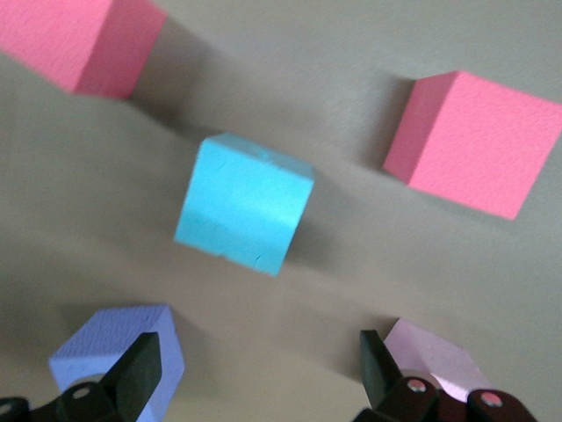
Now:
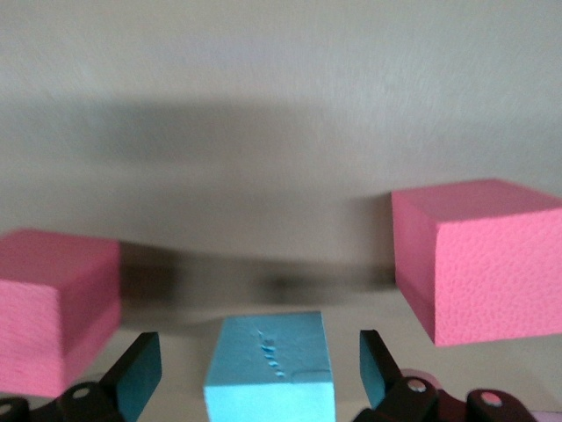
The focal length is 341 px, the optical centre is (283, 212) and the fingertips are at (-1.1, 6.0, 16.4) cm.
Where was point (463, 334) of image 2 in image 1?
[435, 182]
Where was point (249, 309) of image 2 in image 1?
[252, 133]
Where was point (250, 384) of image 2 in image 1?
[243, 154]
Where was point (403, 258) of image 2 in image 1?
[403, 134]
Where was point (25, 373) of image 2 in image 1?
[53, 55]
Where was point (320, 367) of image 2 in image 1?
[305, 173]
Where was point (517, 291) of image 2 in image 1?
[492, 163]
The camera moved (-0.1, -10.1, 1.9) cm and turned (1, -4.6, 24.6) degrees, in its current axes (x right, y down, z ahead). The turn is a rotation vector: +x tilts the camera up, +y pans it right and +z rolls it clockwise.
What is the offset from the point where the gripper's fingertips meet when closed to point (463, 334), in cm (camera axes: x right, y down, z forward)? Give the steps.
In image 1: (435, 182)
Lens distortion: small
Without the rotation = (435, 182) rotated by (-1, 4.6, -24.6) degrees = (441, 118)
Parallax in y = 118 - 334 = -216 px
Pixels from centre = 118 - 212 = -94 px
Depth = (focal length · move down - pixels from centre · move ahead) / parallax = (341 · (-10.1) - (-94) · 1.9) / (-216) = (-3444.1 - (-178.6)) / (-216) = -3265.5 / (-216) = 15.1 cm
Right of the camera ≈ 8.1 cm
Down from the camera ≈ 5.5 cm
Offset = (right, down, depth) - fingertips = (8.1, 5.5, 15.1) - (-1.1, 6.0, 16.4) = (9.2, -0.5, -1.3) cm
Between the fingers? no
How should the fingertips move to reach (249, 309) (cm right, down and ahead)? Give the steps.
In image 1: (252, 133)
Lens distortion: small
Without the rotation = (252, 133) rotated by (-1, 4.6, -24.6) degrees = (250, 154)
Parallax in y = 154 - 309 = -155 px
Pixels from centre = 154 - 212 = -58 px
Depth = (focal length · move down - pixels from centre · move ahead) / parallax = (341 · (-10.1) - (-58) · 1.9) / (-155) = (-3444.1 - (-110.2)) / (-155) = -3333.9 / (-155) = 21.5 cm
Right of the camera = (x - centre x) · depth / focal length = (249 - 283) · 21.5 / 341 = -2.1 cm
Down from the camera = (y - centre y) · depth / focal length = (309 - 212) · 21.5 / 341 = 6.1 cm
Offset = (right, down, depth) - fingertips = (-2.1, 6.1, 21.5) - (-1.1, 6.0, 16.4) = (-1.0, 0.1, 5.1) cm
Between the fingers? no
